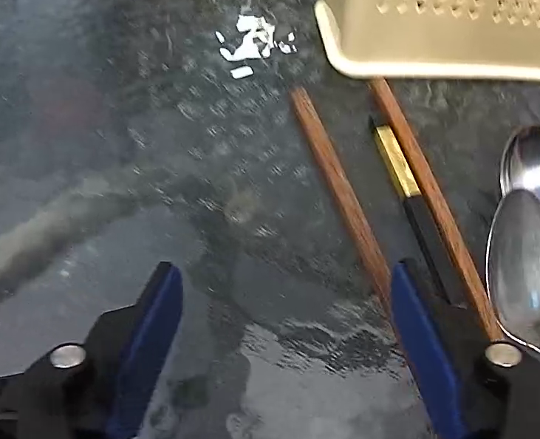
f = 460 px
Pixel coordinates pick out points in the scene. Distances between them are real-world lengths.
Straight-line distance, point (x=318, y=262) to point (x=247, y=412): 6 centimeters.
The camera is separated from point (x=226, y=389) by 13 centimeters.
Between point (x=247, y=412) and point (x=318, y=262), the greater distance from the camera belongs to point (x=318, y=262).
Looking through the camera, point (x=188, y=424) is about 13 centimeters away.
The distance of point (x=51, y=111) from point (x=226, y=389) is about 14 centimeters.
